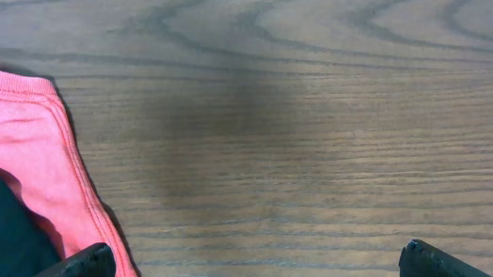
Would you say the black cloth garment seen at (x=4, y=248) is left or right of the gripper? Confirmed: left.
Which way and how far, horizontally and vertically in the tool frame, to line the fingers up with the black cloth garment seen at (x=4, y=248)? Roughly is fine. Shift 17 centimeters to the left and 7 centimeters down.
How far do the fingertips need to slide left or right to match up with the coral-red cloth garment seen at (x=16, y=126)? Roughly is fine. Roughly 18 centimeters to the left.
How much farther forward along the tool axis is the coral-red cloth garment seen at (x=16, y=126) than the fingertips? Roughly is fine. About 14 centimeters, forward only.
